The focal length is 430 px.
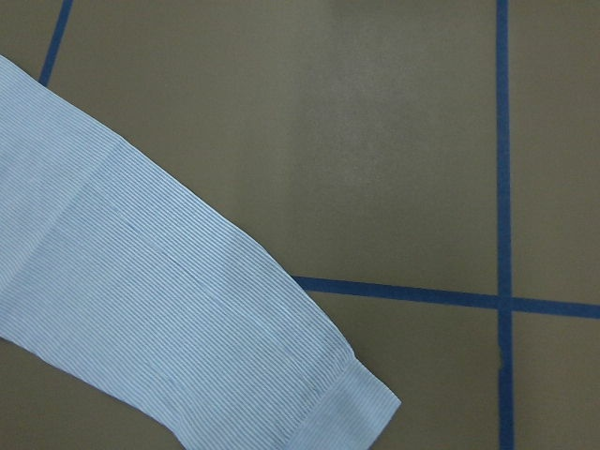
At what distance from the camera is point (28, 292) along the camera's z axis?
1.115 feet

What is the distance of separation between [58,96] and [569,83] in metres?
0.437

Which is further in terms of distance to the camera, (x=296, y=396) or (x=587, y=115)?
(x=587, y=115)

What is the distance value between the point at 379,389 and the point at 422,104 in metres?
0.225

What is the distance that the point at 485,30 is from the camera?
0.371 m

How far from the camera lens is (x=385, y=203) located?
338 mm

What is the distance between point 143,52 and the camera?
1.282 feet

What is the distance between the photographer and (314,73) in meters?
0.372

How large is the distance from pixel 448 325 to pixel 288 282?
12.0 centimetres

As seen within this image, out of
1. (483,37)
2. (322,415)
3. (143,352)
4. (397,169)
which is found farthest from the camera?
(483,37)

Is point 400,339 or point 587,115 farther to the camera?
point 587,115

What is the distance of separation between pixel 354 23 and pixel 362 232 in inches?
7.43

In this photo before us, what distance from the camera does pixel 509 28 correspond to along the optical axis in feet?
1.213

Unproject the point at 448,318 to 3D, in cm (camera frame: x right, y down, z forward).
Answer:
(10.7, 6.9, 31.4)

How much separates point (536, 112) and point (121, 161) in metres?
0.343

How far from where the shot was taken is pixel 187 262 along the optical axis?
337mm

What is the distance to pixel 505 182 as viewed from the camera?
0.335m

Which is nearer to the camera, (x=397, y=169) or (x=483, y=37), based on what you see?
(x=397, y=169)

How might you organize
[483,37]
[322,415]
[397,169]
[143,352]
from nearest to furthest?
[322,415]
[143,352]
[397,169]
[483,37]

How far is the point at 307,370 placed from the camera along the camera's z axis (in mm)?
309

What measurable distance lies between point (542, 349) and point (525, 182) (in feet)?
0.407

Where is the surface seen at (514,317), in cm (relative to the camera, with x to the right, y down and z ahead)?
(15.3, 6.7, 31.0)

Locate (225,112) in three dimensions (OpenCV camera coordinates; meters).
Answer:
(-0.064, -0.094, 0.369)
